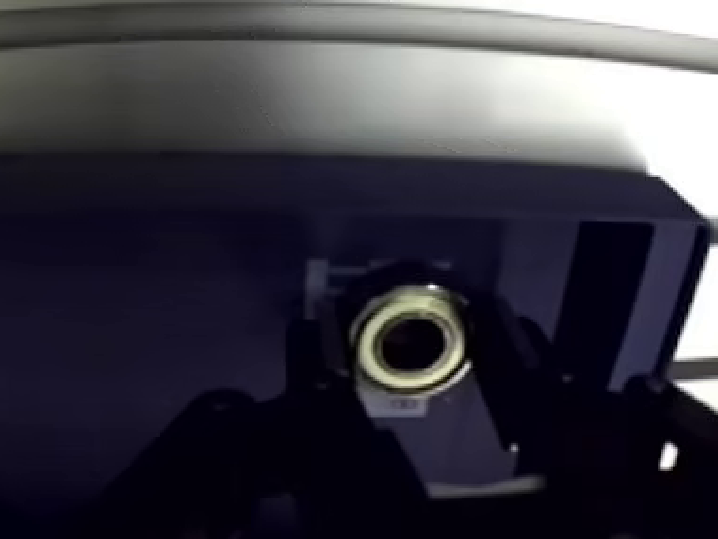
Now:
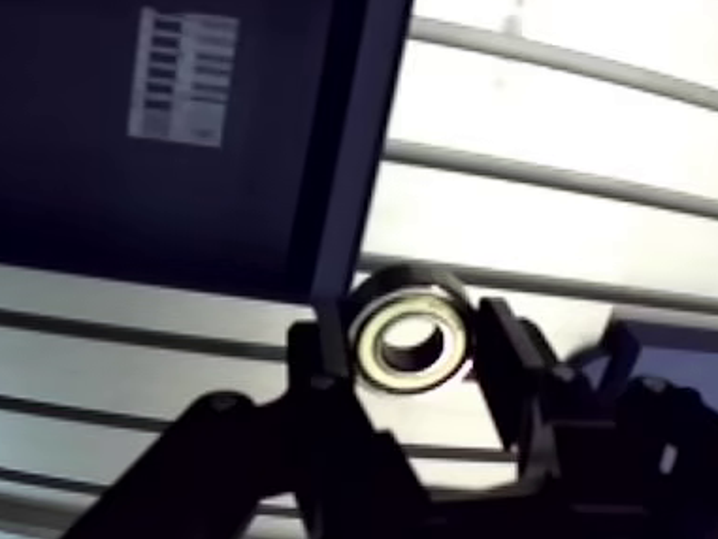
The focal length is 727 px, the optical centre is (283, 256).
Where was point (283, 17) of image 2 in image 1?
[509, 250]
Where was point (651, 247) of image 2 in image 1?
out of view
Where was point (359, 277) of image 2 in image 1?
hidden
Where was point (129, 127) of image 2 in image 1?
hidden
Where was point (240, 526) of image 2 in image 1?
on the gripper
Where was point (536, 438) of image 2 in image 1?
on the gripper
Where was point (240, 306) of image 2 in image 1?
out of view
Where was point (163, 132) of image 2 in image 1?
hidden
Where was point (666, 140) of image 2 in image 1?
out of view
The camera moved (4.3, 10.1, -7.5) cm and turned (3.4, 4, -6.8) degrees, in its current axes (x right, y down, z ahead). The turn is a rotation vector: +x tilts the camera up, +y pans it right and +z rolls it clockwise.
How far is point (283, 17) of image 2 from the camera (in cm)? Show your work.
Match in image 1: (509, 250)
Lens distortion: too large to triangulate
Estimated depth: about 25.3 cm
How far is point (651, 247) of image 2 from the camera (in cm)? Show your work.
Match in image 1: out of view, so can't triangulate
Estimated depth: about 30.2 cm
